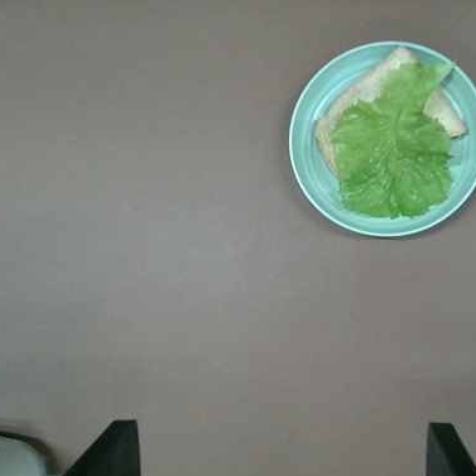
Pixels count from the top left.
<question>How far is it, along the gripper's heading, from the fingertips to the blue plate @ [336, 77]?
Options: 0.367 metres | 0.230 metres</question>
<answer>0.367 metres</answer>
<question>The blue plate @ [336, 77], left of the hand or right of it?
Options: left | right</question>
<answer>right</answer>
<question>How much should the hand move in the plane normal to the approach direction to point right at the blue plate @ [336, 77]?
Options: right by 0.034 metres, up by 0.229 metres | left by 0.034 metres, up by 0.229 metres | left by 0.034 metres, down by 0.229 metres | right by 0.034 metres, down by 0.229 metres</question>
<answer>right by 0.034 metres, up by 0.229 metres</answer>
